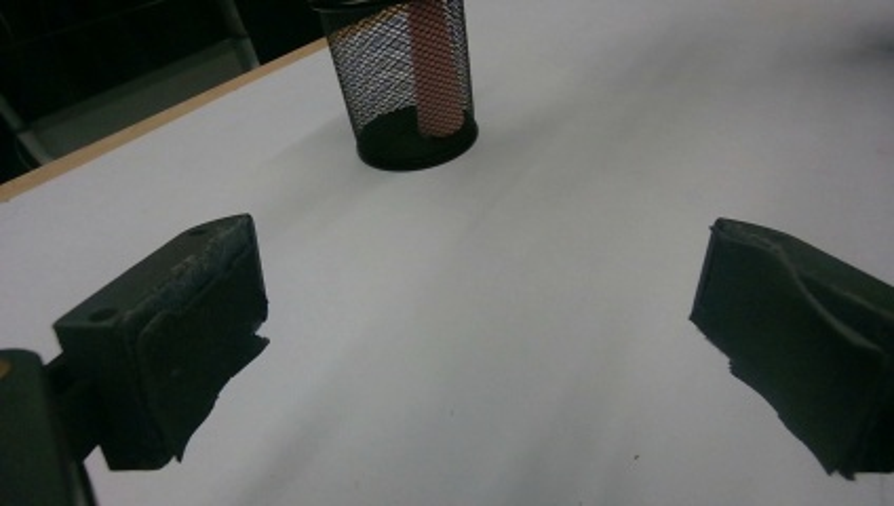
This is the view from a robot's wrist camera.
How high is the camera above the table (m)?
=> 0.144
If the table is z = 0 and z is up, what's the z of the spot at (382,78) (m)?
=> 0.056
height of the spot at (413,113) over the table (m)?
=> 0.032
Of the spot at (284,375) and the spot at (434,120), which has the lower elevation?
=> spot at (284,375)
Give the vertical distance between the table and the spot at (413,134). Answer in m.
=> 0.019
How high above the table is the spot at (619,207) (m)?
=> 0.000
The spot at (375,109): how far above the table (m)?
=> 0.038
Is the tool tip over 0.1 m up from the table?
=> no
